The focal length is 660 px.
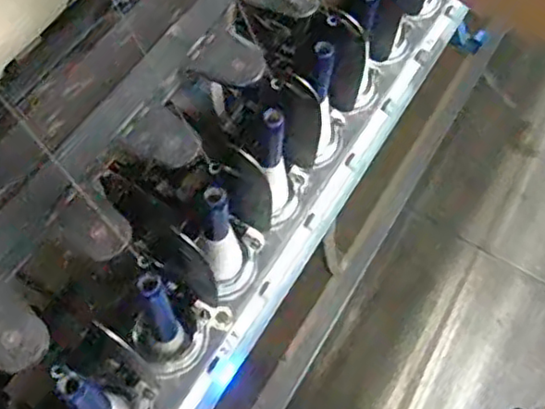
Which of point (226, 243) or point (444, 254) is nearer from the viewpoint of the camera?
point (226, 243)

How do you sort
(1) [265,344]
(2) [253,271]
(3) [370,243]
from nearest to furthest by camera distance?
(2) [253,271], (1) [265,344], (3) [370,243]

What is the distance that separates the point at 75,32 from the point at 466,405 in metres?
1.088

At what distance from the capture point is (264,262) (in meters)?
0.540

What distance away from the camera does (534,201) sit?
1420mm

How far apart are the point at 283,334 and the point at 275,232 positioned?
76.5cm

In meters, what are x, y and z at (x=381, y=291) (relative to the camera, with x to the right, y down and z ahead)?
(0.226, 0.178, 1.365)

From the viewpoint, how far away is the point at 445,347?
1.297 m

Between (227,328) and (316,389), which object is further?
(316,389)

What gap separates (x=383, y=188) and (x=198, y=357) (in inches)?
37.46

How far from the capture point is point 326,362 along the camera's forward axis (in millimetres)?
1280

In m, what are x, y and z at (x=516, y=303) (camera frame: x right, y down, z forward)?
(0.495, 0.200, 1.338)

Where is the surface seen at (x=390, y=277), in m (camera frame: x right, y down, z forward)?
(0.248, 0.151, 1.379)

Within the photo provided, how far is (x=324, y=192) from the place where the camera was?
21.93 inches

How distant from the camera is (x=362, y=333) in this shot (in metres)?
1.320

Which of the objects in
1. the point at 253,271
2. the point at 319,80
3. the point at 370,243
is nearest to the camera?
the point at 319,80

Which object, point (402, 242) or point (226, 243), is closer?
point (226, 243)

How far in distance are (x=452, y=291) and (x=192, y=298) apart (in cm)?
94.5

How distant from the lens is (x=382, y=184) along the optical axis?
4.579 feet

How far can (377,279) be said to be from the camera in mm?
1369

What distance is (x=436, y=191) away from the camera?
141.1cm

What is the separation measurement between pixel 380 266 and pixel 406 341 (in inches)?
6.31

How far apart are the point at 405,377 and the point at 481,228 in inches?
15.10
